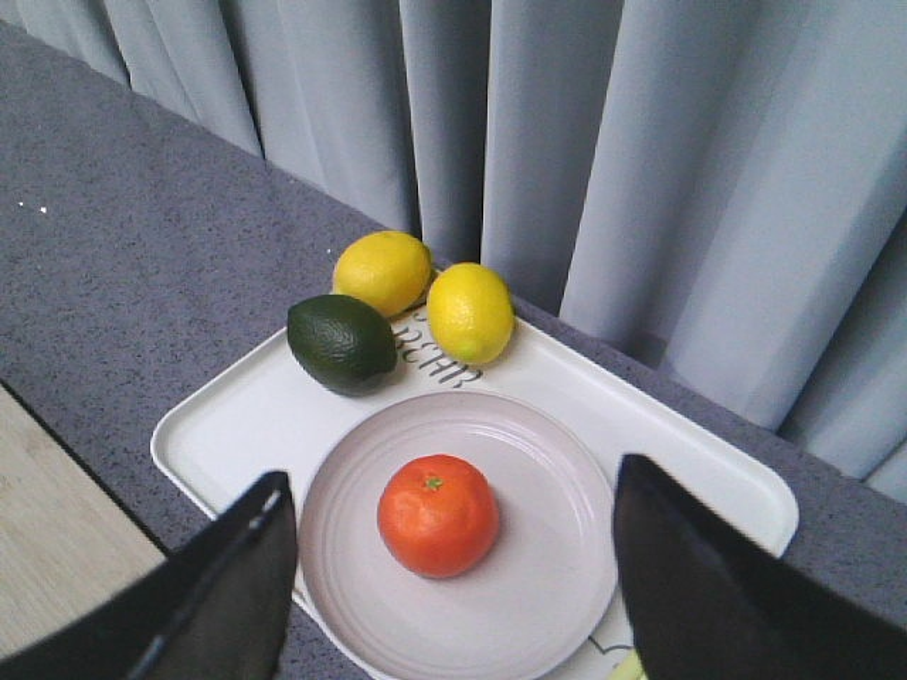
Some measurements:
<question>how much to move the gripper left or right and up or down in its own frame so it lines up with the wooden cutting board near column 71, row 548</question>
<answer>Shift 9.2 inches to the left and 8.2 inches down.</answer>
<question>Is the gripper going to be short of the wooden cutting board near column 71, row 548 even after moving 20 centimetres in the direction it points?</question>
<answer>Yep</answer>
